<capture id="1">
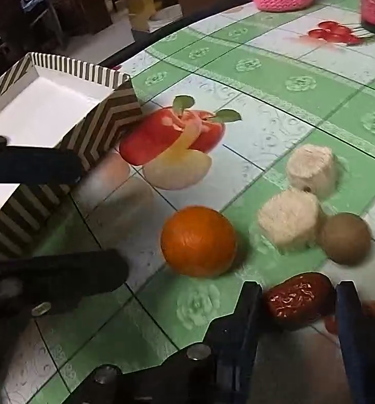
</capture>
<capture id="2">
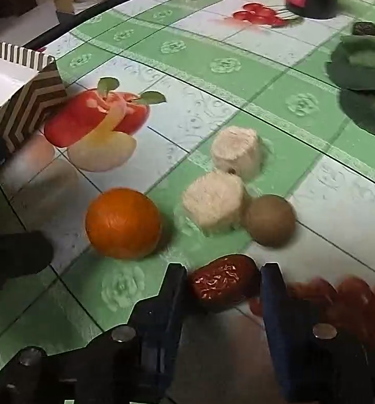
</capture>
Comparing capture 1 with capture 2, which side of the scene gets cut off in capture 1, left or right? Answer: Right.
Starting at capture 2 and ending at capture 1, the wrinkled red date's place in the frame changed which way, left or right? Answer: Right.
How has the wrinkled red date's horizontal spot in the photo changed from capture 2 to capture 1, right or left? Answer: Right.
